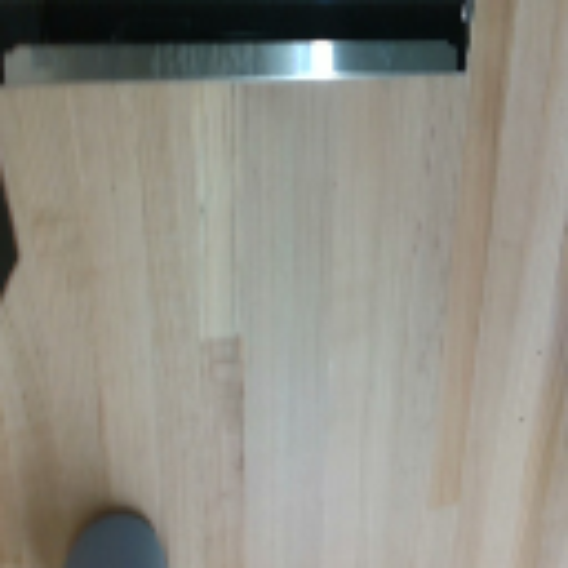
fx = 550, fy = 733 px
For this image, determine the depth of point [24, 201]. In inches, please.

13.8 in

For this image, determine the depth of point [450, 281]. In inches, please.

17.5 in

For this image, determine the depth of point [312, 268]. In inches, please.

16.0 in

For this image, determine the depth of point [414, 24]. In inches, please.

14.3 in

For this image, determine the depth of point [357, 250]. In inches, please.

16.3 in

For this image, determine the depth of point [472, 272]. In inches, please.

17.5 in

